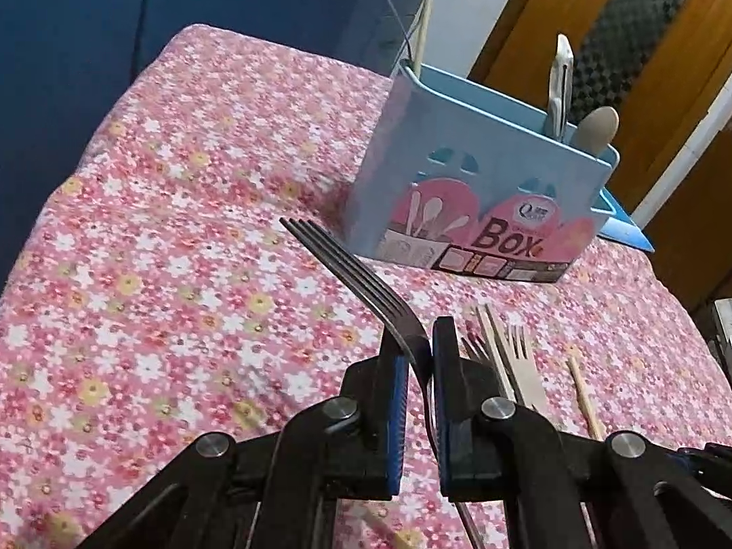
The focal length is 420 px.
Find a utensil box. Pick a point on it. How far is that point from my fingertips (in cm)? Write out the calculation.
Where the fingertips would meet: at (424, 330), depth ≈ 13.1 cm
Utensil box: at (462, 188), depth ≈ 24.2 cm
Ahead = object depth - fingertip depth = 24.2 - 13.1 = 11.1 cm
Right of the fingertips ≈ 2.2 cm
Down from the fingertips ≈ -5.5 cm
Total distance = sqrt(ahead^2 + right^2 + down^2) = sqrt(11.1^2 + 2.2^2 + (-5.5)^2) = 12.6 cm
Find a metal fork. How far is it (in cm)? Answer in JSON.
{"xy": [357, 276], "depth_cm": 11.9}
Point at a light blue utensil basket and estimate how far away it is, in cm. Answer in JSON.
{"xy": [444, 123], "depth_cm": 21.7}
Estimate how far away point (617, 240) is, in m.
0.45
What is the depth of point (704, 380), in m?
0.31
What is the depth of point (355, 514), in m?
0.14
